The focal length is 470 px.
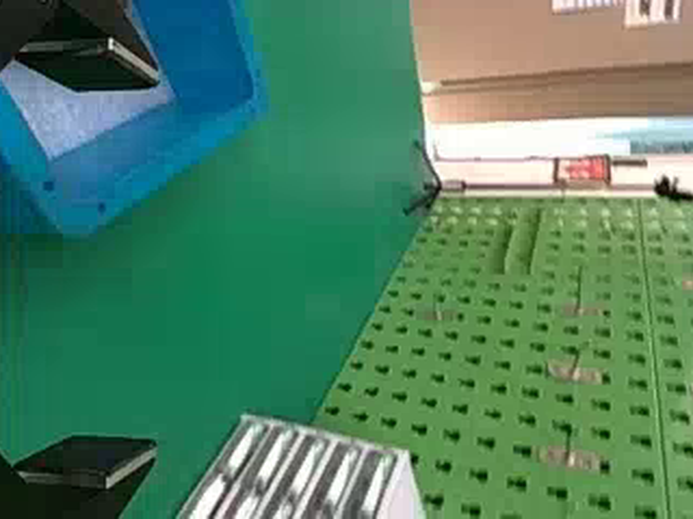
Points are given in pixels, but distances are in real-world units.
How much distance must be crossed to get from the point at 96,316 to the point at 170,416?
141 mm

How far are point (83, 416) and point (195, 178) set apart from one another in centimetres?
24.9

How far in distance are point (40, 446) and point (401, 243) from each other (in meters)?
0.791

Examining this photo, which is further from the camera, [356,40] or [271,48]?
[356,40]

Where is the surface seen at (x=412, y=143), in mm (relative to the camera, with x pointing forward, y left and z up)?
(1095, -157, 273)

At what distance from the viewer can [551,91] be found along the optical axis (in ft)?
7.320

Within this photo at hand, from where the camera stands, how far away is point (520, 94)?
2.299 m

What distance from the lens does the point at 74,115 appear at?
0.381m

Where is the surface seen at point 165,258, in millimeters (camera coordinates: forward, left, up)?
(482, 179, 1)

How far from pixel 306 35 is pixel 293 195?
0.769ft

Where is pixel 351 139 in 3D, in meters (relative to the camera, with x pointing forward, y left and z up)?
(0.821, -0.011, 0.210)

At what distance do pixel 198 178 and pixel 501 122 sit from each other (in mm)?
2238

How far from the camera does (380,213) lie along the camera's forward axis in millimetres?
945

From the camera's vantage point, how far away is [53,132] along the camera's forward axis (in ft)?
1.206

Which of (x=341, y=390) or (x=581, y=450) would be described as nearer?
(x=581, y=450)

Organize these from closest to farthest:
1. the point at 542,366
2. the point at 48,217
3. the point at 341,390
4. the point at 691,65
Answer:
1. the point at 48,217
2. the point at 542,366
3. the point at 341,390
4. the point at 691,65

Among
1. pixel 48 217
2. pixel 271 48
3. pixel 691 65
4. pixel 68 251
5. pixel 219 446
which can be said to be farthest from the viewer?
pixel 691 65

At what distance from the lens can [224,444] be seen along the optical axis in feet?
1.874

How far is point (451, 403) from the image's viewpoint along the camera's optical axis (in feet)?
2.338

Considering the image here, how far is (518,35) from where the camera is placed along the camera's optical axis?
217.1cm

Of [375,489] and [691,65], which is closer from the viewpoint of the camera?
[375,489]

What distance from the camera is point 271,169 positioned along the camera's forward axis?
0.627 meters

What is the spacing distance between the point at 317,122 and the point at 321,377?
1.331 ft
